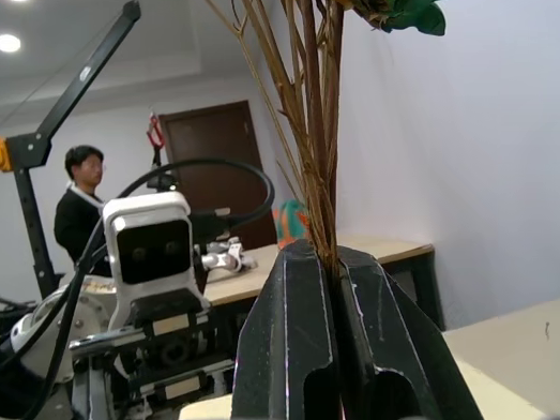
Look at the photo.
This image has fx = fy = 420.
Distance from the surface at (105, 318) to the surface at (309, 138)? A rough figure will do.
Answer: Around 26cm
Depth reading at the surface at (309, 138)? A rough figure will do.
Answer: Around 8cm
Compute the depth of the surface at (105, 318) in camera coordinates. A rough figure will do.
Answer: Around 29cm
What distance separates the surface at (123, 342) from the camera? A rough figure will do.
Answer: Around 21cm
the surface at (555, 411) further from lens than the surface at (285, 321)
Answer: Yes
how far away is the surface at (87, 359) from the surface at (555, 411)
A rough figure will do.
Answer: Around 46cm
